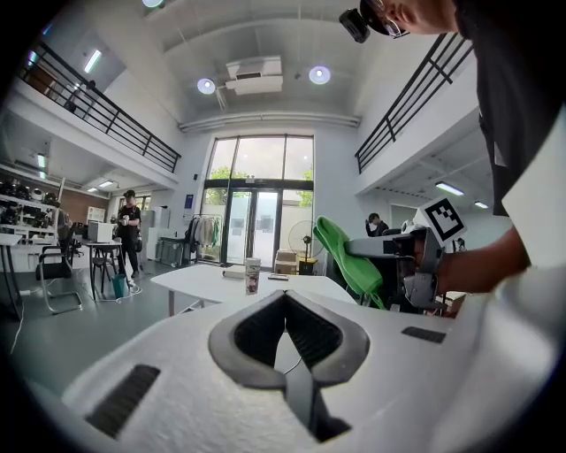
Question: Need depth of the point at (255, 145) from the camera. In m, please. No need to be exact.
Answer: 4.2 metres.

Question: Calculate the distance from the point at (202, 111) to the point at (287, 140). In m, please. No need to be exact.
Answer: 3.7 metres.

Question: closer one? the point at (251, 267) / the point at (179, 134)
Answer: The point at (251, 267).

